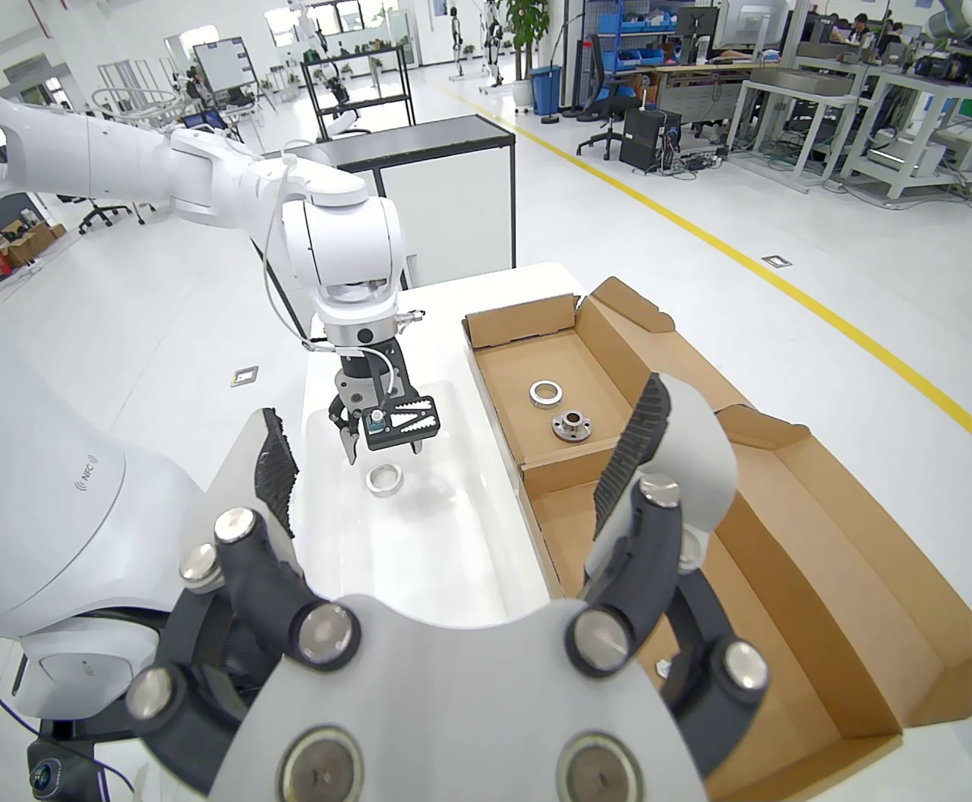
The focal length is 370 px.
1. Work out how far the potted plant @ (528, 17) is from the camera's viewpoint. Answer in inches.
171.4 in from the camera.
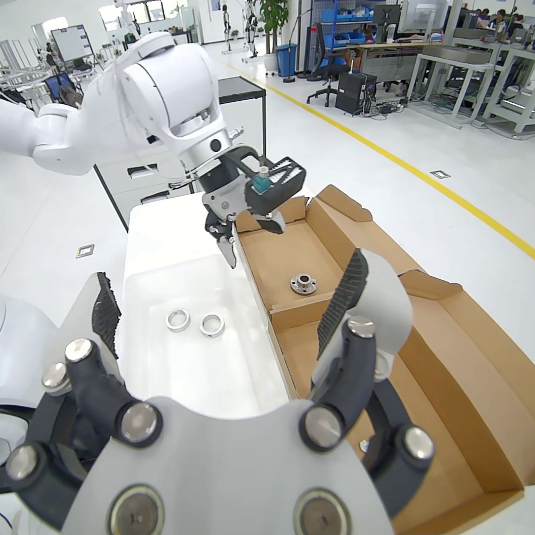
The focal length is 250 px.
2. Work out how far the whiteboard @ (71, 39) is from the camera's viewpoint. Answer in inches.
160.3 in from the camera.
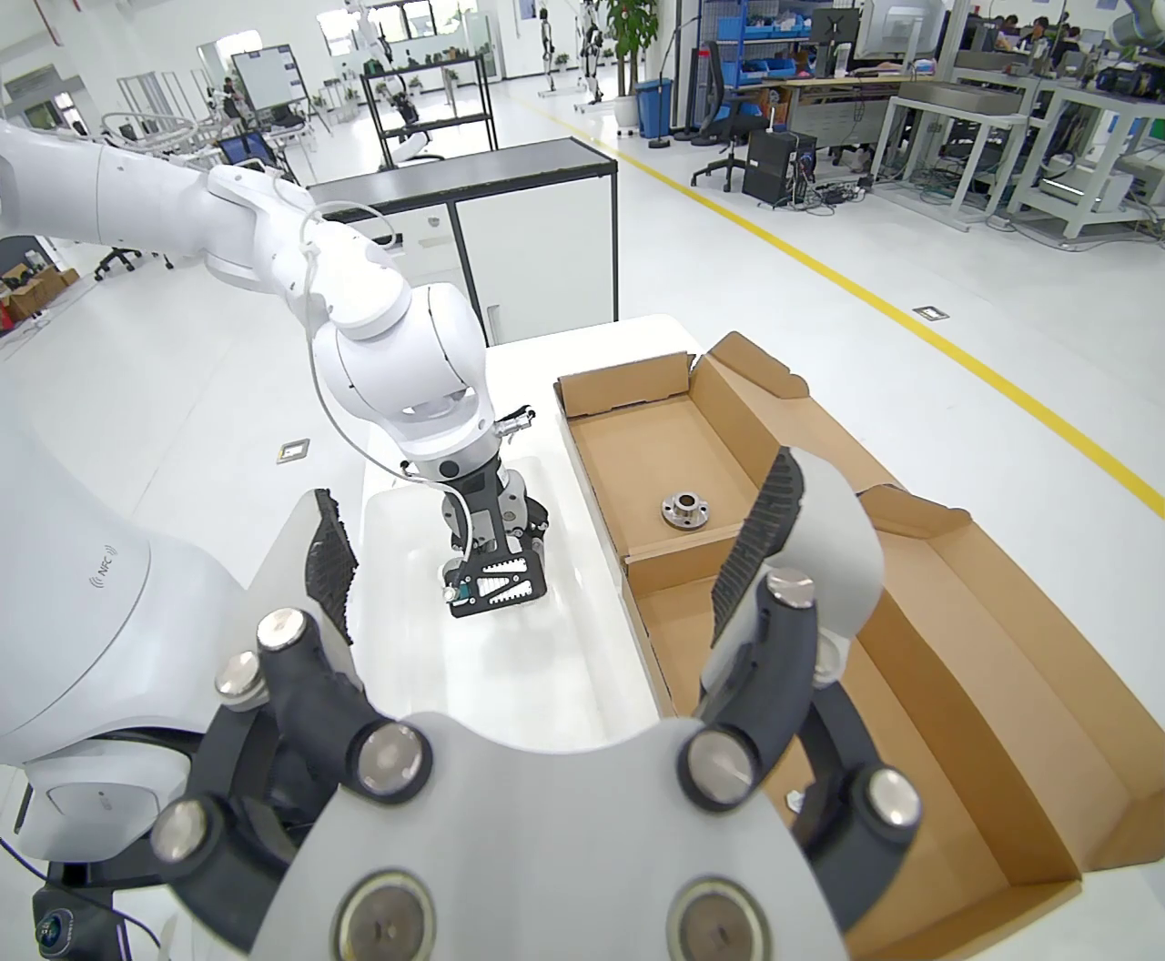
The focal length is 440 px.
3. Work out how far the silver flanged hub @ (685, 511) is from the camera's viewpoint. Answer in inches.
20.4 in from the camera.
